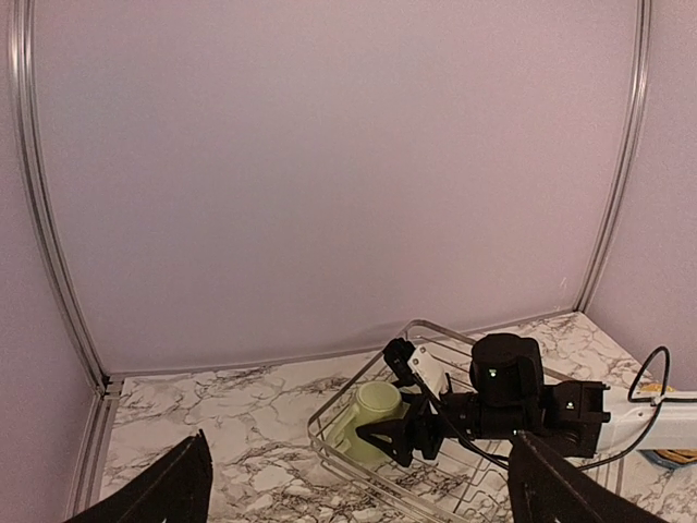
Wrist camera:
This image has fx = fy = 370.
- Now determine: the spot at [307, 135] or the cup located at [377, 401], which is farther from the camera?
- the spot at [307, 135]
- depth of the spot at [577, 262]
Use centimetres.
- 83.8 cm
- Need depth of the spot at [224, 159] from the camera. Use centimetres.
- 51.2 cm
